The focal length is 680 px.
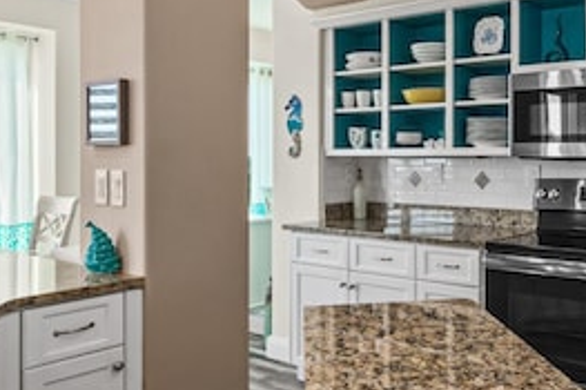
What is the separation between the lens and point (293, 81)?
14.7 feet

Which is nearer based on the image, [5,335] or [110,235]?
[5,335]

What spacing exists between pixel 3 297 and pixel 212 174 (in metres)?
0.83

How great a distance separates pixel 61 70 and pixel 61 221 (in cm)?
221

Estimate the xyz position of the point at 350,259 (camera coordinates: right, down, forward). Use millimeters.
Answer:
(337, 352, 3737)

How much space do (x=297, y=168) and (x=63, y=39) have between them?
313 cm

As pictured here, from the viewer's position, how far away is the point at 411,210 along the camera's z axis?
14.0 feet

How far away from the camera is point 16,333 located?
7.34ft

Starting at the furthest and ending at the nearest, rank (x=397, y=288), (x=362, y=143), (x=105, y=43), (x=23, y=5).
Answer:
1. (x=23, y=5)
2. (x=362, y=143)
3. (x=397, y=288)
4. (x=105, y=43)

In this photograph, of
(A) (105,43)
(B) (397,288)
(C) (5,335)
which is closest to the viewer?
(C) (5,335)

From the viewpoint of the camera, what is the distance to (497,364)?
1.35 meters

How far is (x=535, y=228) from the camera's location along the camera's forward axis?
355 cm

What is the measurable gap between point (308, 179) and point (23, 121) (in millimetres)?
3116

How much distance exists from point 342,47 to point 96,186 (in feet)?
6.97

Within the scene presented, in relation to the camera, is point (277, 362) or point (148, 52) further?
point (277, 362)

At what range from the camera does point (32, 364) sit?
2266mm

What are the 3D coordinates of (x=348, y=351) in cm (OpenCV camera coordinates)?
(13, 34, 149)

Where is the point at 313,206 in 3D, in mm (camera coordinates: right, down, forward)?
(152, 66, 4371)

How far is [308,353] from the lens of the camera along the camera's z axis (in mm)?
1511

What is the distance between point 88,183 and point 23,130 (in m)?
3.92

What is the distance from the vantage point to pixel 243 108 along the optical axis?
2840mm

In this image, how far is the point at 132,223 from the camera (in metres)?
2.57

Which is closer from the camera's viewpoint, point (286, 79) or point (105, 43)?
point (105, 43)
